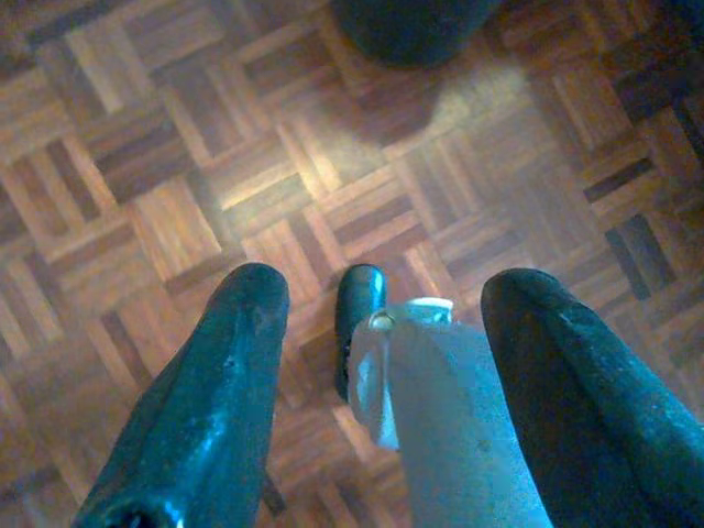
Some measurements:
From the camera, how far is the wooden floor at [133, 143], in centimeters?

64.0 centimeters

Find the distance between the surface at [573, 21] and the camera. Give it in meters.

0.678 meters

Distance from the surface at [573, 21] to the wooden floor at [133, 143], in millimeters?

689 millimeters

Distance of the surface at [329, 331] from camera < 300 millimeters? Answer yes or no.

no

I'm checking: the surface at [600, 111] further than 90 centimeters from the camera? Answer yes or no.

no

